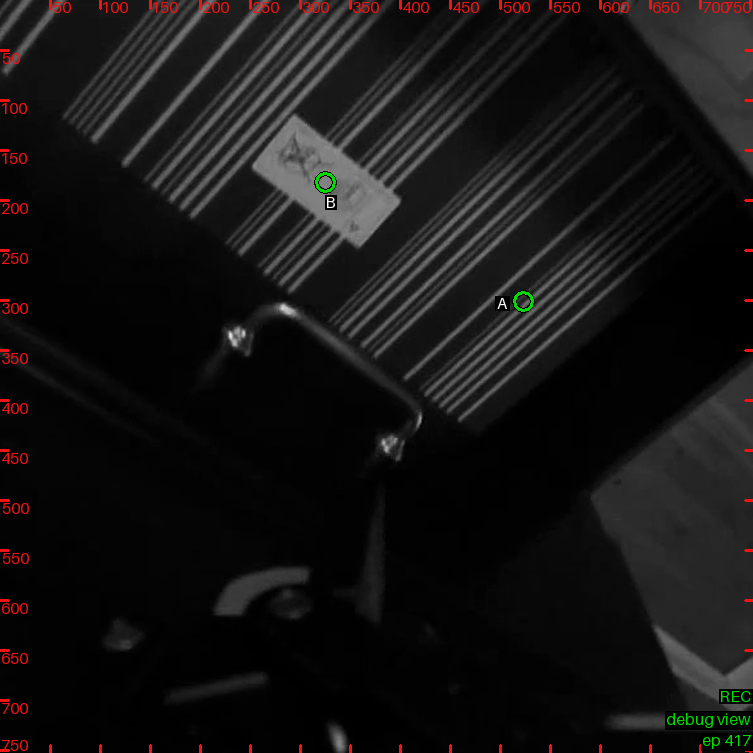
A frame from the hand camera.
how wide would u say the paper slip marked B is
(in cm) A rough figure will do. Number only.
5
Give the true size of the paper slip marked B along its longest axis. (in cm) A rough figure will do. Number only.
10
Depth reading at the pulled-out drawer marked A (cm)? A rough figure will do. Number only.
76
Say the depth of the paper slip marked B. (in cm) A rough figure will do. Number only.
68
